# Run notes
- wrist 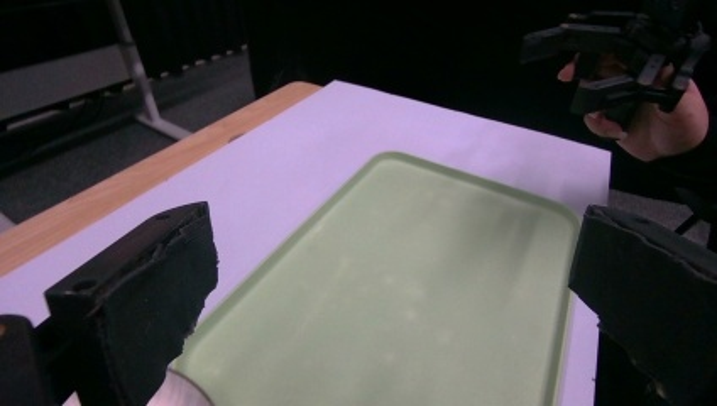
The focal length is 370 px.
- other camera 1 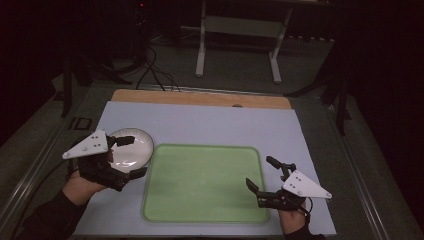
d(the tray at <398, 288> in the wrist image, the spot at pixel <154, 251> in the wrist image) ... 298 mm
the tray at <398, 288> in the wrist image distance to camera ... 347 mm
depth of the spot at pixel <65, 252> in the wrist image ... 369 mm
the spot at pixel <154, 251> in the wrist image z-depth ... 68 mm
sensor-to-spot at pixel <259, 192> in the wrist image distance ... 457 mm
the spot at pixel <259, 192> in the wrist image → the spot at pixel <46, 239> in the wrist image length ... 236 mm
